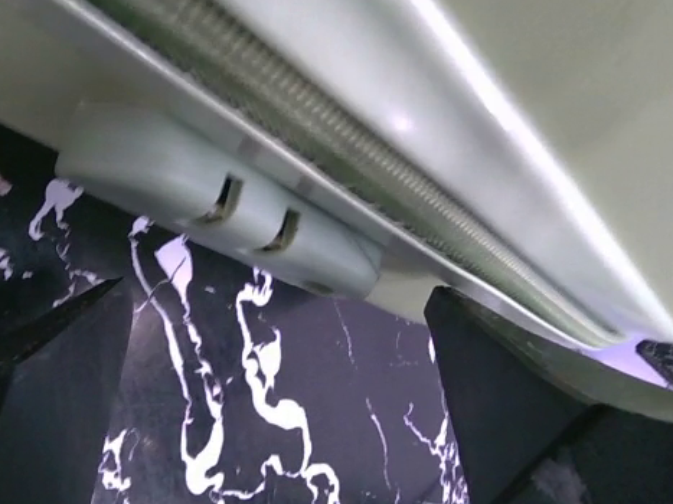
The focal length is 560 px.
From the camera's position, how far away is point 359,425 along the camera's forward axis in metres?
0.284

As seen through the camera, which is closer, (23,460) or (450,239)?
(23,460)

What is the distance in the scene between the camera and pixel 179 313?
0.200m

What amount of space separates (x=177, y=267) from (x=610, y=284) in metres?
0.136

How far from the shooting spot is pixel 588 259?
0.437ft

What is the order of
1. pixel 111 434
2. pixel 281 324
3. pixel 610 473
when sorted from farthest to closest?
pixel 281 324 → pixel 111 434 → pixel 610 473

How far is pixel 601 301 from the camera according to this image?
0.162 metres

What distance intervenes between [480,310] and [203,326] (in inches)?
4.56

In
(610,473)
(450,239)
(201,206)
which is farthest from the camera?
(450,239)

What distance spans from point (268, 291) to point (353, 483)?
11.1 cm

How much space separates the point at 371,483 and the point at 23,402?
0.774 ft

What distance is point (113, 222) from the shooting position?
179 millimetres

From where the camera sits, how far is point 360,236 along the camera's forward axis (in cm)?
13.2

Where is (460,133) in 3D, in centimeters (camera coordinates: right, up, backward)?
(1.9, 1.8, -8.7)

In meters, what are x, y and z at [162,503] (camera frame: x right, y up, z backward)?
(-0.060, -0.087, -0.192)

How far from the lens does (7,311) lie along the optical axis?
152mm

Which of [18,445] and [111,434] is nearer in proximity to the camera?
[18,445]

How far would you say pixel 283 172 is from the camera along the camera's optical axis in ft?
0.328

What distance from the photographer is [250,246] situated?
110 millimetres

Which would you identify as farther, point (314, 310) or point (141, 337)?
point (314, 310)

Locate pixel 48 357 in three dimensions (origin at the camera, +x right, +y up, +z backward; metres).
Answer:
(-0.049, -0.018, -0.093)

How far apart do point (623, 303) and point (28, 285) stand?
168 mm
